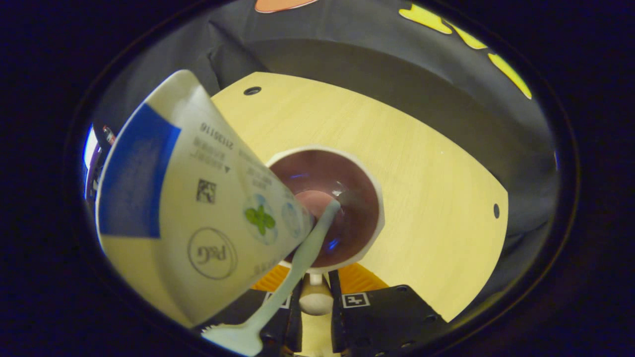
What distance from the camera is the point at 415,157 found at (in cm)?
31.3

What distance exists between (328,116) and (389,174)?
0.20 m

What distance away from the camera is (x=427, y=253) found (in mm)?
228

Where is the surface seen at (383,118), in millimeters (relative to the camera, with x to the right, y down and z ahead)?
(167, -189, 357)

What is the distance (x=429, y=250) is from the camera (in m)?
0.23

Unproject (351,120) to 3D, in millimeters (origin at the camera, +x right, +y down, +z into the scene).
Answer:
(77, -168, 346)

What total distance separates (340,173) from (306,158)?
2.9 centimetres

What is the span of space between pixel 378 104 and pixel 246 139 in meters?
0.37

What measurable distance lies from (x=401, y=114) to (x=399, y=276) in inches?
17.90

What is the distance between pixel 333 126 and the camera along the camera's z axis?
335 mm

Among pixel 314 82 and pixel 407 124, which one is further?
pixel 314 82

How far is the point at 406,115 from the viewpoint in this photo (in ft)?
1.23

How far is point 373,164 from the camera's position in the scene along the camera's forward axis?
0.30 meters

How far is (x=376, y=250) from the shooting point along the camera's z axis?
0.23 m

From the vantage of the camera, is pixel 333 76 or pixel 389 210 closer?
pixel 389 210

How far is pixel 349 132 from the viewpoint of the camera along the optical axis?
33.0 cm

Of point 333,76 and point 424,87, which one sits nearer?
point 424,87

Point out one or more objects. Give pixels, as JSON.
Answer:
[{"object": "cup", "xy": [354, 219]}, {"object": "toothpaste", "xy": [198, 198]}]
